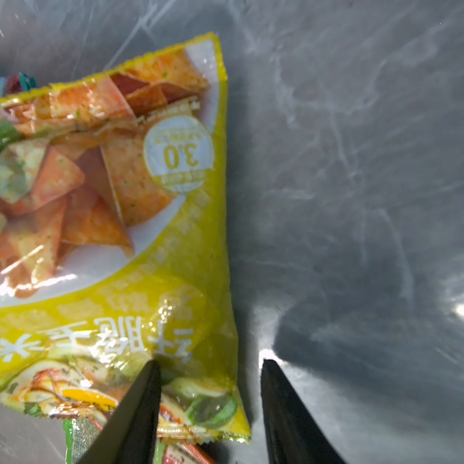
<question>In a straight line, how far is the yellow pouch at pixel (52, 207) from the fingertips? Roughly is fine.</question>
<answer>It's 0.08 m.</answer>
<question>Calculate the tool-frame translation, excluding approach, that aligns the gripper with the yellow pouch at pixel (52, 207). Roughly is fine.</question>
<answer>It's 0.05 m to the left and 0.06 m up in the gripper's frame.</answer>
